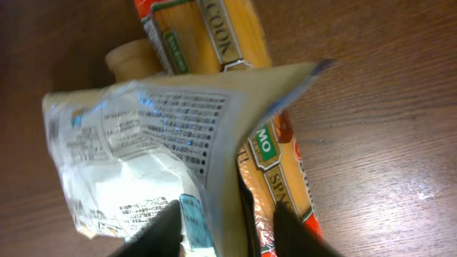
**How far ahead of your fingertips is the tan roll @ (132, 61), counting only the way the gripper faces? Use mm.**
About 116 mm

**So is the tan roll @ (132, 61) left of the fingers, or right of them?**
Left

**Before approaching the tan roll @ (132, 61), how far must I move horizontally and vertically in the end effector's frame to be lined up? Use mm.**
Left 75 mm / up 43 mm

